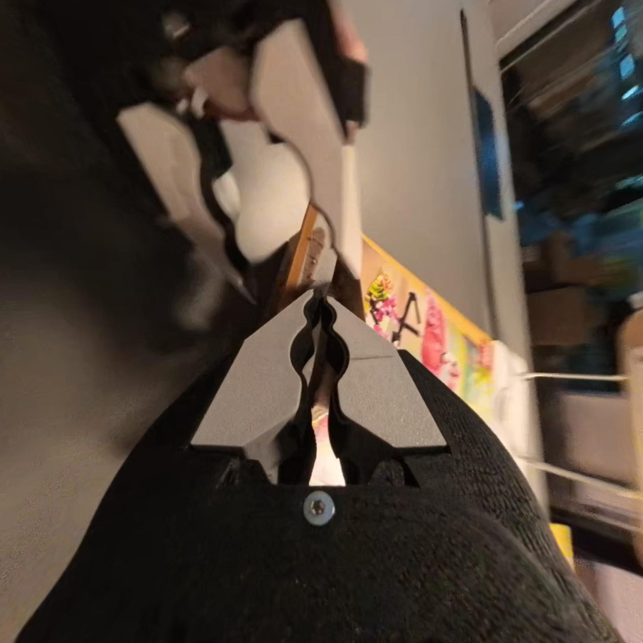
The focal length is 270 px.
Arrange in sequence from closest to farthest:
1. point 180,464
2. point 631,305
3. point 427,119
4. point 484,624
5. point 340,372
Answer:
point 484,624
point 180,464
point 340,372
point 427,119
point 631,305

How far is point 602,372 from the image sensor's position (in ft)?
10.443

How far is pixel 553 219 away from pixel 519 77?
1598 mm

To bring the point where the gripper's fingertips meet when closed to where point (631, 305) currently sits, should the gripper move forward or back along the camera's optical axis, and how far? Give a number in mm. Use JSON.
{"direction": "forward", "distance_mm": 3094}

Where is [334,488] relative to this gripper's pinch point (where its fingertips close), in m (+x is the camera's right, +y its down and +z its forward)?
(0.003, 0.046, -0.100)

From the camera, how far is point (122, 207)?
0.525 ft

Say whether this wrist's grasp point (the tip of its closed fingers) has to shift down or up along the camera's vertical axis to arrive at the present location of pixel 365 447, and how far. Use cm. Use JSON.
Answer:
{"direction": "down", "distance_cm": 4.5}

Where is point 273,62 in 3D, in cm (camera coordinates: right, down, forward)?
(-1.7, -9.2, 9.6)

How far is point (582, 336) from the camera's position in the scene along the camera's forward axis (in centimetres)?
221.3

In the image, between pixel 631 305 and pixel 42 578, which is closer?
pixel 42 578

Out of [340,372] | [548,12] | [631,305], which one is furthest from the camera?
[631,305]

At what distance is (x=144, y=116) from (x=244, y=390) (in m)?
0.115

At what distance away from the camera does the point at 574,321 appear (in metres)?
2.227

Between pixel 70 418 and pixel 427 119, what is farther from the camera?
pixel 427 119

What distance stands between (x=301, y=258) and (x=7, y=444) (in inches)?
6.50

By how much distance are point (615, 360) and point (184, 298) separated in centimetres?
462.4

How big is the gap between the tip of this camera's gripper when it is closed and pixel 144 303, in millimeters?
106

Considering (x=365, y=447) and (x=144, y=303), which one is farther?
(x=144, y=303)

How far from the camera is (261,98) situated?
0.333ft

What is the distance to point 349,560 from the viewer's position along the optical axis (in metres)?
0.044

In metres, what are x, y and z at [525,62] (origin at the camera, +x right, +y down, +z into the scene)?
(2.039, -2.586, 2.690)

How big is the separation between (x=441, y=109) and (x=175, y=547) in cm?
57.1

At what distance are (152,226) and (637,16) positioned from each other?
160.01 inches

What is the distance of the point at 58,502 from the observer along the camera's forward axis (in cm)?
13.1

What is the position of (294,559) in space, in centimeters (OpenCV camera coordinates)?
(-0.4, 3.9, 4.4)

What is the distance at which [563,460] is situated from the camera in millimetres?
2969

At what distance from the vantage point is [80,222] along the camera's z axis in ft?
0.484
